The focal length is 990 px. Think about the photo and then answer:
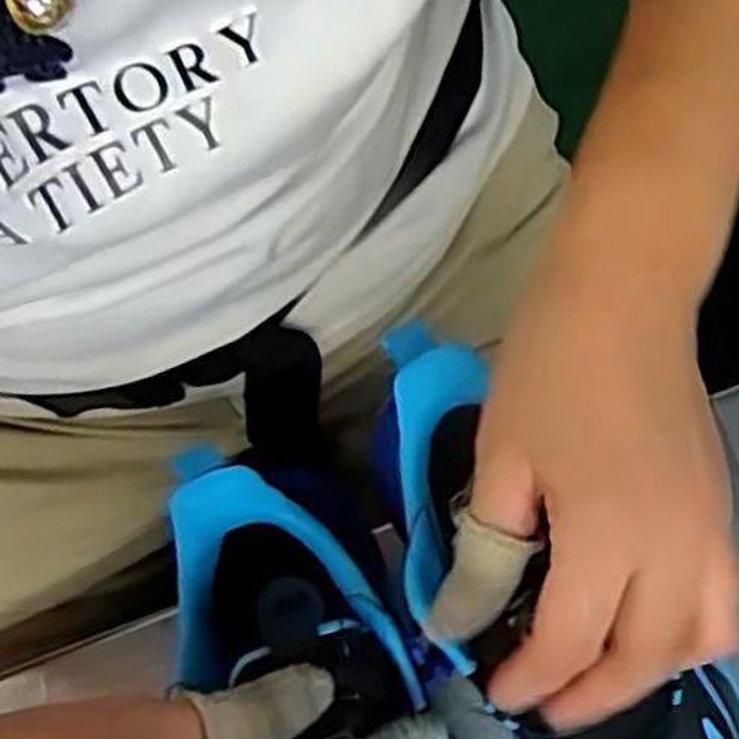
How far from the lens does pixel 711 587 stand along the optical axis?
0.26 m

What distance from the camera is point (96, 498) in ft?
1.62

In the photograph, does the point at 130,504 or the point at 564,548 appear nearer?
the point at 564,548

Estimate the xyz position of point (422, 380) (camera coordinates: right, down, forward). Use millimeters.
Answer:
(19, 4, 339)

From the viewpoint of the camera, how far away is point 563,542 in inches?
9.93

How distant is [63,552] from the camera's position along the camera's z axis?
49.0 cm

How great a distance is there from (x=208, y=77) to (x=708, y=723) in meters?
0.27

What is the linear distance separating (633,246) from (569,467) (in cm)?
6.1

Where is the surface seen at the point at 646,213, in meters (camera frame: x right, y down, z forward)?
(0.074, -0.041, 0.261)

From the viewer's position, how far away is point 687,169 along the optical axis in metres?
0.27

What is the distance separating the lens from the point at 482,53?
45.3 cm

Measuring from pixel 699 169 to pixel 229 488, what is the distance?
7.01 inches

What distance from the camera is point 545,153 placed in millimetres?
497

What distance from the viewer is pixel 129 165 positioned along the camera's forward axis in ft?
0.84

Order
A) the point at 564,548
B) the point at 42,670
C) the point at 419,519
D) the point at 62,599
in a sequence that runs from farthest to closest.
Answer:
the point at 62,599 > the point at 42,670 > the point at 419,519 > the point at 564,548

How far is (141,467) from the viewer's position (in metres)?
0.49

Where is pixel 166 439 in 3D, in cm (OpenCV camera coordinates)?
(-9.6, 3.5, 49.4)

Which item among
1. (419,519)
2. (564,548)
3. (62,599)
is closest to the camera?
(564,548)

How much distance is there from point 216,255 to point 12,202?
93 mm

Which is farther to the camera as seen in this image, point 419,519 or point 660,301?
point 419,519

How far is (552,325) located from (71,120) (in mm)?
128
